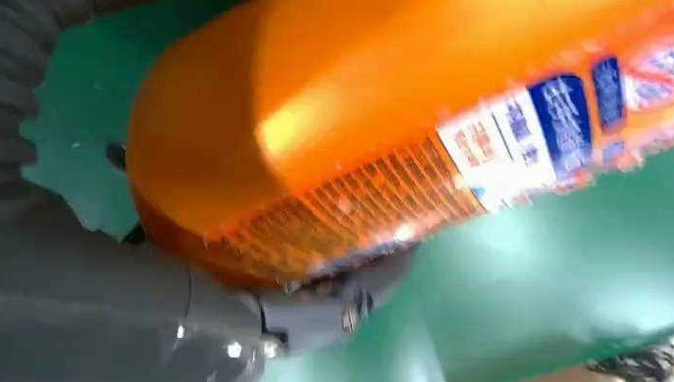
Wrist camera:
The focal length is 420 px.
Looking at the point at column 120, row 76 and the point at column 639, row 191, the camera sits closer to the point at column 120, row 76.
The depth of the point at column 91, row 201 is 19.7 cm.
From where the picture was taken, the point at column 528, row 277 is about 33.4 cm away.
